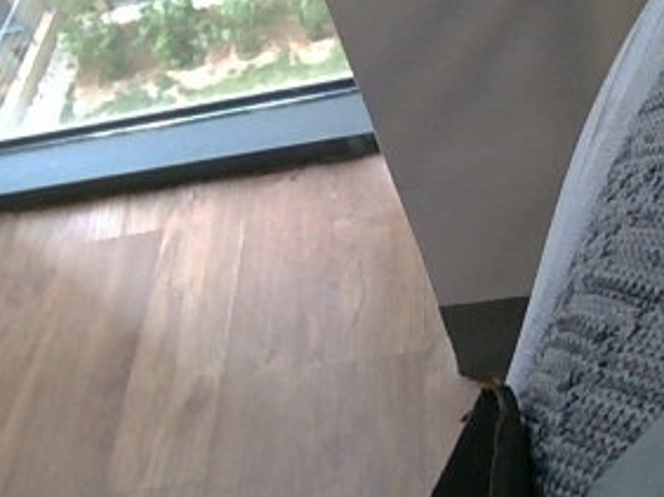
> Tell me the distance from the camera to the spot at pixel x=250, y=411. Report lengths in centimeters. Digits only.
94.4
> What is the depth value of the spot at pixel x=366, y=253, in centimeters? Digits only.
102.2
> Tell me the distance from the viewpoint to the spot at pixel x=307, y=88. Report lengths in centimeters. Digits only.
115.4
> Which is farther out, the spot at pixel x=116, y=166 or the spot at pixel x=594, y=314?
spot at pixel x=116, y=166
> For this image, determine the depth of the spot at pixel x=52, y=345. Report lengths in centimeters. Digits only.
109.1
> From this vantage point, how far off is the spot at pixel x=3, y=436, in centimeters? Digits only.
102.8
